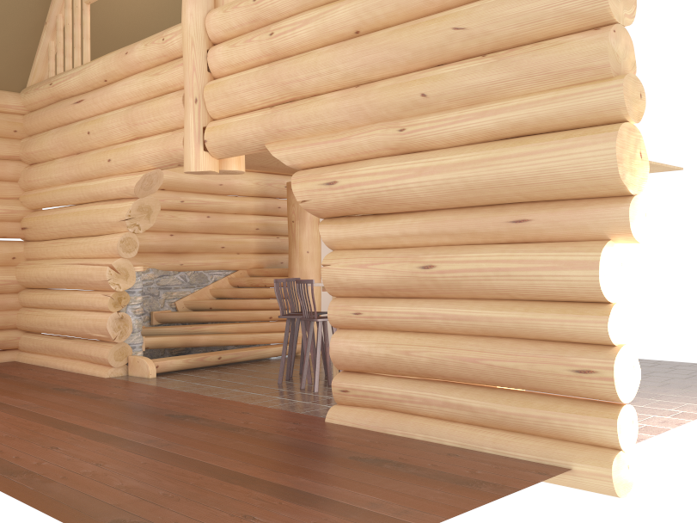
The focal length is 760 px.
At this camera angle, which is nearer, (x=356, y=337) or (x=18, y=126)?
(x=356, y=337)

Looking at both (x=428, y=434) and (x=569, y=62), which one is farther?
(x=428, y=434)

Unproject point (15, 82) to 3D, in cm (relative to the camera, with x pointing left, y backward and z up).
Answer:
(542, -1264, 292)

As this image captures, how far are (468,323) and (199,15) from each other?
5.14 m

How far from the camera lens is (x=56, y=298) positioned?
38.5ft

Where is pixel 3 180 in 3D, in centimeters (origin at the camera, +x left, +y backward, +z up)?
(557, -1259, 132)

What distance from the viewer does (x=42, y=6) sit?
475 inches

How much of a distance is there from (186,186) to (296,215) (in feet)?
6.20

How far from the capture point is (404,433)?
6541 millimetres

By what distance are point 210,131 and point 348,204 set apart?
8.08 ft

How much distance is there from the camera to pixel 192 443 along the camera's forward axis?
6.49 meters

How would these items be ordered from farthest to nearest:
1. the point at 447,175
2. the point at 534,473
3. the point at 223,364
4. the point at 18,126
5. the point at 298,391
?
1. the point at 18,126
2. the point at 223,364
3. the point at 298,391
4. the point at 447,175
5. the point at 534,473

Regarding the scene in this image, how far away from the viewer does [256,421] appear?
7367 mm

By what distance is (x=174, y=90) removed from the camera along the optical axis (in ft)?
31.7

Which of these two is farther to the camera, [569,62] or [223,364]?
[223,364]

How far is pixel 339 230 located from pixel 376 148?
904 mm

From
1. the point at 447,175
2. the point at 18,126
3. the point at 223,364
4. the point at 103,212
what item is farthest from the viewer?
the point at 18,126

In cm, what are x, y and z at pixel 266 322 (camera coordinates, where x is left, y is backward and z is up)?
(135, -1270, -100)

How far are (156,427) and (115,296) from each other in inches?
153

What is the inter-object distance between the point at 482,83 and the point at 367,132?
1363 mm

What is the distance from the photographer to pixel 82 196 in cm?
1121

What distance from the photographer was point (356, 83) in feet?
23.9

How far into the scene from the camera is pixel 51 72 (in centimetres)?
1235
